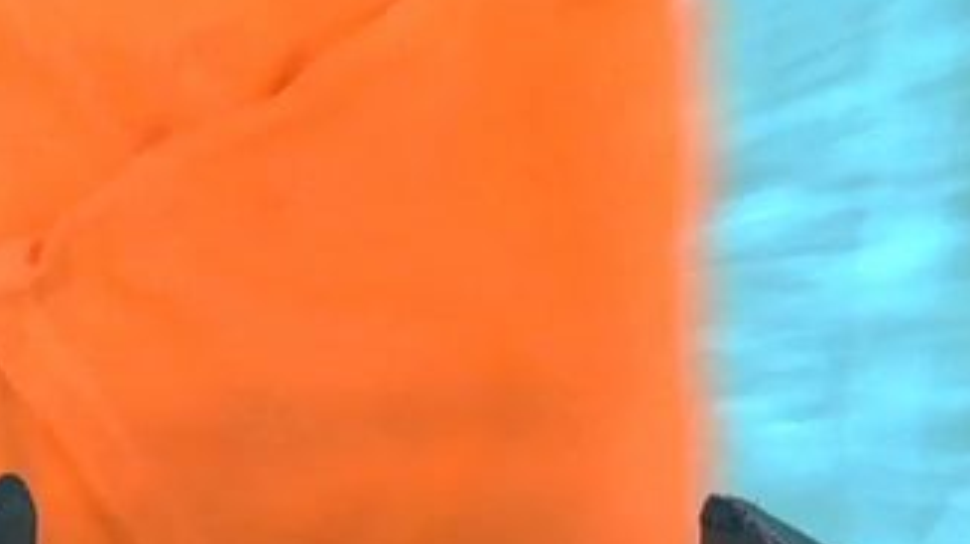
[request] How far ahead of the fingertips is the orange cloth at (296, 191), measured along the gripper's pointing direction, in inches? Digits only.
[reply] 6.1
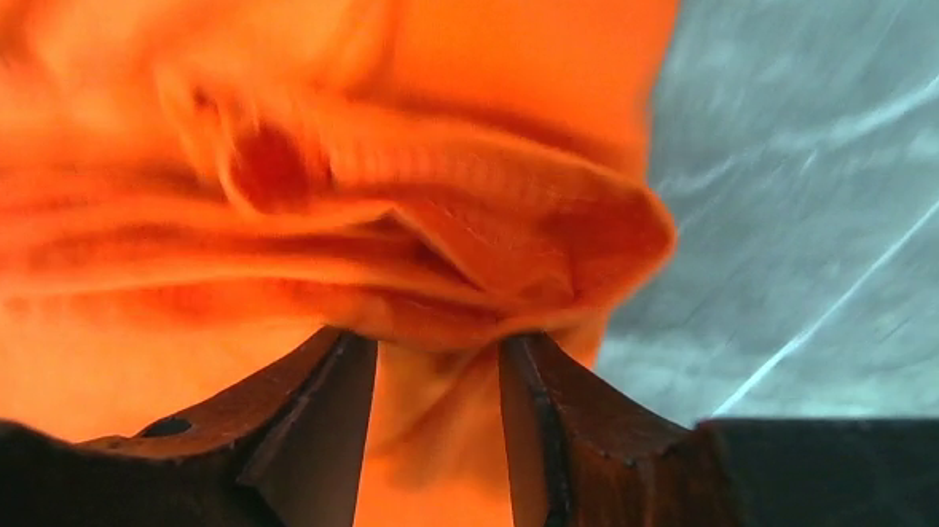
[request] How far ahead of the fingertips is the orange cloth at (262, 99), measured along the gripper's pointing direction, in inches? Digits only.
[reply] 1.0
